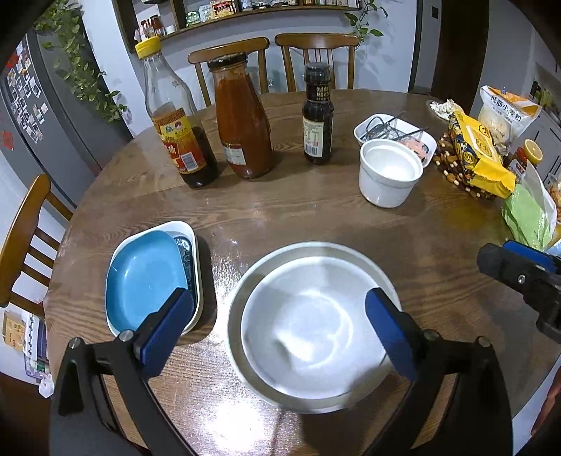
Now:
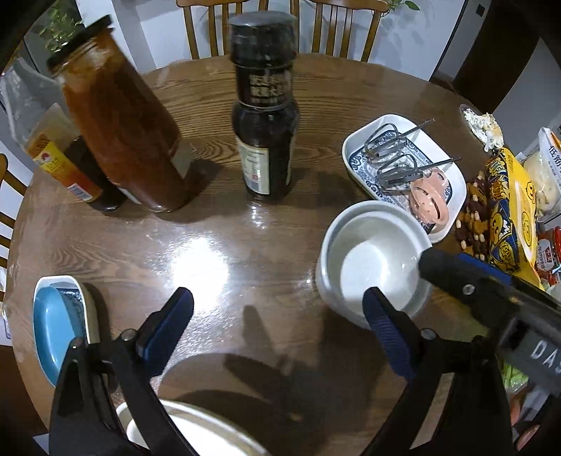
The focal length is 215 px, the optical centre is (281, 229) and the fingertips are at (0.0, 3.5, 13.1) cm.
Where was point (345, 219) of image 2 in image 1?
[368, 147]
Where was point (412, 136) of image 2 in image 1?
[393, 123]
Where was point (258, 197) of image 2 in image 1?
[315, 161]
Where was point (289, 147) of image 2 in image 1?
[331, 124]
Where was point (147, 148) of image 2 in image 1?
[256, 129]
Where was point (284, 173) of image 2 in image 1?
[329, 142]
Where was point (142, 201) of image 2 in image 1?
[247, 163]
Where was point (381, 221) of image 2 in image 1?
[387, 151]
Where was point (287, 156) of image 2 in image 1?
[330, 132]
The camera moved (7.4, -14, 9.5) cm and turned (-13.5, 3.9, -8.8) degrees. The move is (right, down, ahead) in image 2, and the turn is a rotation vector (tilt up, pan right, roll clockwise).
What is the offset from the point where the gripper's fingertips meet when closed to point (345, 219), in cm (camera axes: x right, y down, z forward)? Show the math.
In image 1: (368, 147)
Lens distortion: too large to triangulate
Estimated depth ≈ 13.2 cm
Right of the camera = (x - centre x) · depth / focal length = (345 - 281) · 13.2 / 215 = 3.9 cm
Down from the camera = (y - centre y) · depth / focal length = (219 - 229) · 13.2 / 215 = -0.6 cm
Offset = (right, down, depth) - fingertips = (3.9, -0.6, 13.2) - (0.0, 3.5, 13.1) = (3.9, -4.1, 0.1) cm
Is that point where the fingertips would close? no
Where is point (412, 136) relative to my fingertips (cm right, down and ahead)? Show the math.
In image 1: (393, 123)
Lens distortion: too large to triangulate
Estimated depth ≈ 23.1 cm
Right of the camera ≈ 17.5 cm
Down from the camera ≈ -12.5 cm
Offset = (right, down, depth) - fingertips = (17.5, -12.5, 23.1) - (0.0, 3.5, 13.1) = (17.5, -16.0, 10.0) cm
Is that point where the fingertips would close? no
